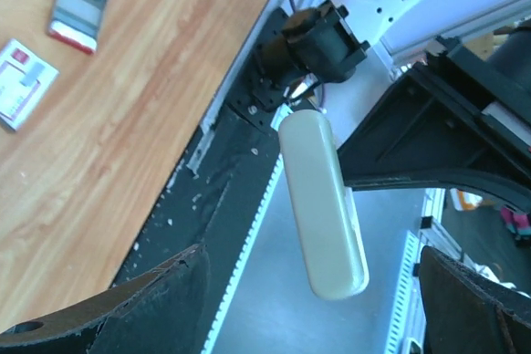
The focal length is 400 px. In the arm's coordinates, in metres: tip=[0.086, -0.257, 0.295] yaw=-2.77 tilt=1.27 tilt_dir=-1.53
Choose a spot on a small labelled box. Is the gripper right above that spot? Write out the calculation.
Small labelled box: at (4, 95)
Spot straight below the gripper: (71, 275)
Offset right in the picture ≈ -0.073 m
Offset up in the picture ≈ 0.139 m
Picture right, in the arm's axes = (cos(yaw), sin(yaw)) = (cos(-2.77), sin(-2.77)) = (-0.932, -0.363)
Picture up, in the arm's axes = (-sin(yaw), cos(yaw)) = (0.363, -0.932)
Move = offset right × picture right + offset up × picture up = -0.073 × (-0.932, -0.363) + 0.139 × (0.363, -0.932) = (0.118, -0.103) m
Goal = tip + move = (0.086, -0.257) + (0.118, -0.103) = (0.204, -0.360) m
Length of the move = √(0.118² + (-0.103)²) = 0.157 m
Lined up (within 0.02 m)? 0.157 ≥ 0.02, so no
